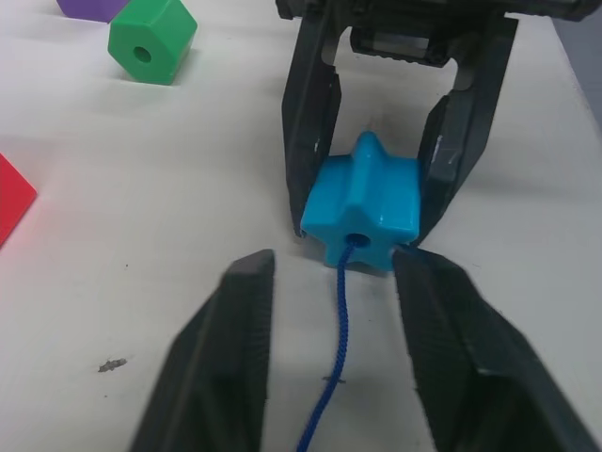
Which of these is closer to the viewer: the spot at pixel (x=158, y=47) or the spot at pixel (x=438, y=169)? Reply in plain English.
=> That's the spot at pixel (x=438, y=169).
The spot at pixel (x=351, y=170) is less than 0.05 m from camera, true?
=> No
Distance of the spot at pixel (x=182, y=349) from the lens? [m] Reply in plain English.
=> The spot at pixel (x=182, y=349) sits about 0.064 m away.
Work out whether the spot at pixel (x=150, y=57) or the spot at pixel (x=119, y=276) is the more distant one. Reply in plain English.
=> The spot at pixel (x=150, y=57) is the more distant one.
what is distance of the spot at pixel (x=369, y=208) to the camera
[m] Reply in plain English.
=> Somewhere near 0.097 m.
